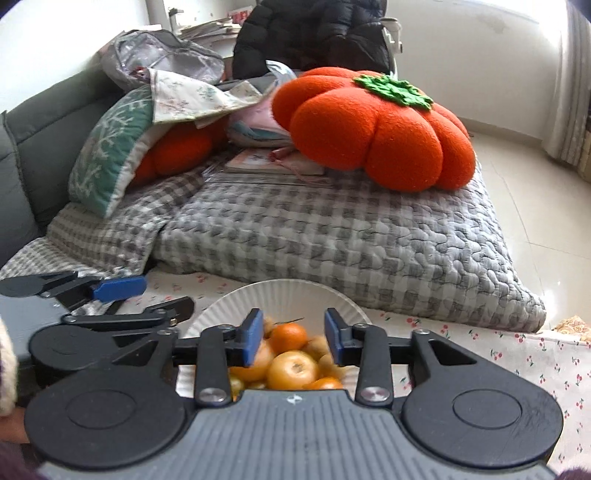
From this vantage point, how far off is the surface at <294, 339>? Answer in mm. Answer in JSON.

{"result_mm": 265}

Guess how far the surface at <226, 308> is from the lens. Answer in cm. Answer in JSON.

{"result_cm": 31}

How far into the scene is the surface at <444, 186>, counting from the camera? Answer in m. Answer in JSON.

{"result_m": 0.36}

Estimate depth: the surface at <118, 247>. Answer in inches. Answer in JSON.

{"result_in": 16}

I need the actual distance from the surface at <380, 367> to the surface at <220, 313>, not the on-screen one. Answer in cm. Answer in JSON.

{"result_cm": 27}

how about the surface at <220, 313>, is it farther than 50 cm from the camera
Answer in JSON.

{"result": false}

